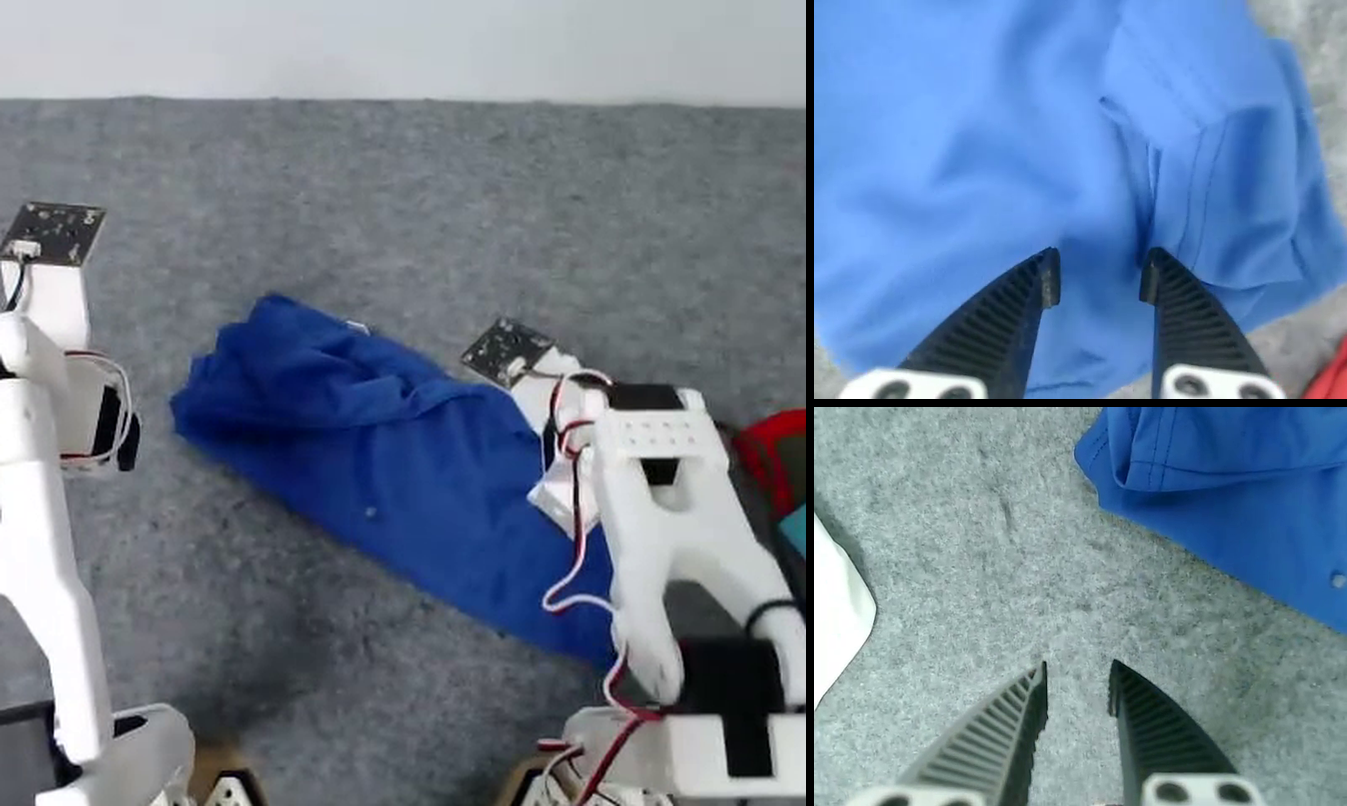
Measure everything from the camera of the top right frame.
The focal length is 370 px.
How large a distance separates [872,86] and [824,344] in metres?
0.093

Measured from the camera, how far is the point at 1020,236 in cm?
12.9

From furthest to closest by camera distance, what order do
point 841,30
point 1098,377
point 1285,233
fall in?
point 1098,377, point 1285,233, point 841,30

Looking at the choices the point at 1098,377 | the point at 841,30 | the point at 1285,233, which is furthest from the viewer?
the point at 1098,377

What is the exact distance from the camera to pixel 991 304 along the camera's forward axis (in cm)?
9.8

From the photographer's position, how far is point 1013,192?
0.412 ft

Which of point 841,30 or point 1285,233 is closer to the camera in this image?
point 841,30

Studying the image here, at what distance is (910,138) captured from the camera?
11.8 cm

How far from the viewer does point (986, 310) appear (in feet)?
0.315

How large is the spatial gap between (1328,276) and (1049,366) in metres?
0.112

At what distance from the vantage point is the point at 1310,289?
145 mm

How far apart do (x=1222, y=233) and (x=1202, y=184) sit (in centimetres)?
1.9

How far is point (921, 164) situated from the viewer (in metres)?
0.120

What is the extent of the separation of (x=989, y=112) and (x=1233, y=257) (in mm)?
95

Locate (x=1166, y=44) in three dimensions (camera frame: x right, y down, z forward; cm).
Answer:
(2.3, -4.6, 11.2)

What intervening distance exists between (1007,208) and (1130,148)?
0.151ft

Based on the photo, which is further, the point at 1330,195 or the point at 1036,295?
the point at 1330,195

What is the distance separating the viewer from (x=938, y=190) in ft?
0.403

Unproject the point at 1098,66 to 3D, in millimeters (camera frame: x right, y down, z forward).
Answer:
(3, -41, 114)

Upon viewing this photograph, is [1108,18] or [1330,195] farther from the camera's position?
[1330,195]

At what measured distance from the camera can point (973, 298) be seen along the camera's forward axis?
100 mm

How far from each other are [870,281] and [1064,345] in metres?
0.072

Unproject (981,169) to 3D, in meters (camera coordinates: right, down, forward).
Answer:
(-0.035, -0.010, 0.122)
